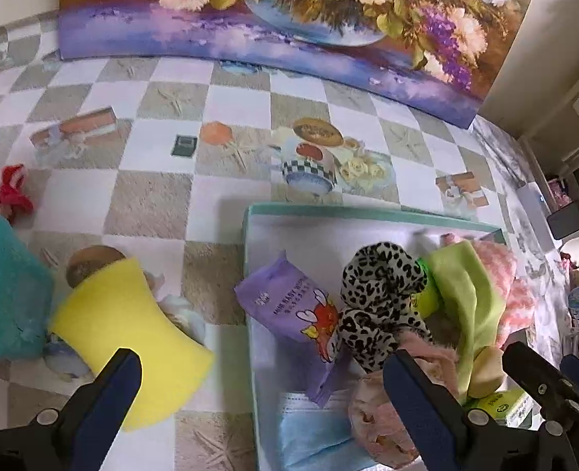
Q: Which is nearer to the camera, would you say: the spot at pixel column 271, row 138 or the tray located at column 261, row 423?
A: tray located at column 261, row 423
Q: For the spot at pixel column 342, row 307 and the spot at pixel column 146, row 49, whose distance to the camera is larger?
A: spot at pixel column 146, row 49
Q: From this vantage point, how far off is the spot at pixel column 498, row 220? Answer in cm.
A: 35.3
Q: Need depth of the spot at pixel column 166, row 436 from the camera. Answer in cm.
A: 16.0
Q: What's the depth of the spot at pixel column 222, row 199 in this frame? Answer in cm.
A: 24.5
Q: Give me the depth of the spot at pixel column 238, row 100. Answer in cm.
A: 29.9
